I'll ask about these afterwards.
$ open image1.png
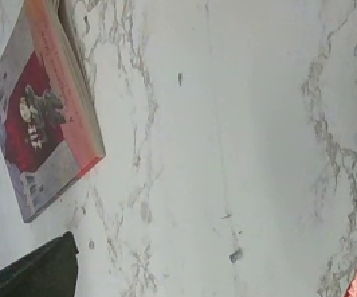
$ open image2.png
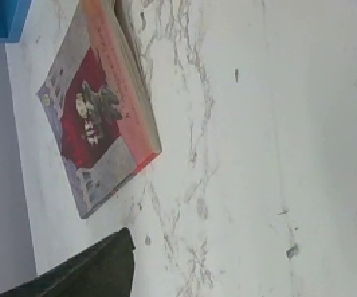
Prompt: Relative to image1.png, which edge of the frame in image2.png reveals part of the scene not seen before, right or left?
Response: Left

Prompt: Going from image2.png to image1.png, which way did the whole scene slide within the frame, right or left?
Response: Left

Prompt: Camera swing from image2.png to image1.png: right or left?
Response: Right

